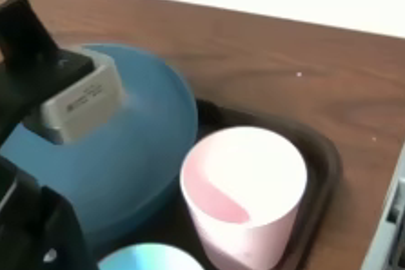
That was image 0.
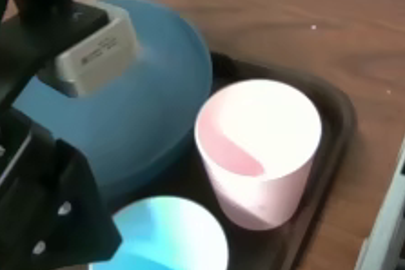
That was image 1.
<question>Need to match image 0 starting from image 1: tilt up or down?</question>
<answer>up</answer>
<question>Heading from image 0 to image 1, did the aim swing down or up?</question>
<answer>down</answer>
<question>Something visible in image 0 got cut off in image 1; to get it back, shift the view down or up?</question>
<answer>up</answer>
